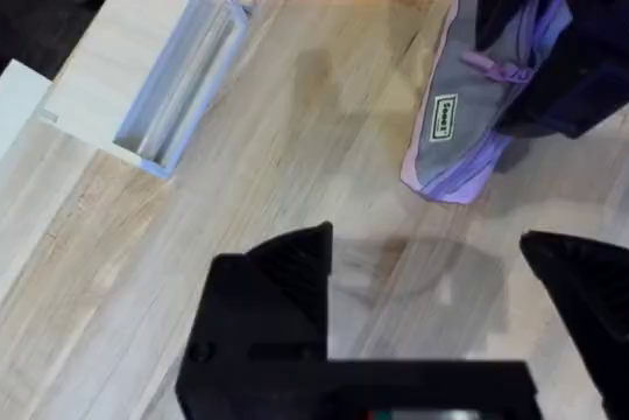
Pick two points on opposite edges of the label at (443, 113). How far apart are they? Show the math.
Physical size ≈ 3.9 cm
Opposite edges: (441, 140), (446, 95)
Size in the image = √((446 − 441)² + (140 − 95)²) = 45 px
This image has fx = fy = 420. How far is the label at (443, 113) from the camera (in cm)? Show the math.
Distance from the camera = focal length × physical size ÷ size in the image = 420 × 3.9 ÷ 45 = 36.4 cm
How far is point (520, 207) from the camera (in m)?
0.39
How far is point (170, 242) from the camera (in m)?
0.41
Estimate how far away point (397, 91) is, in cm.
41.8
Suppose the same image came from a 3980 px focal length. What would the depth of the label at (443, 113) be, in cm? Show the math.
Distance from the camera = focal length × physical size ÷ size in the image = 3980 × 3.9 ÷ 45 = 344.9 cm
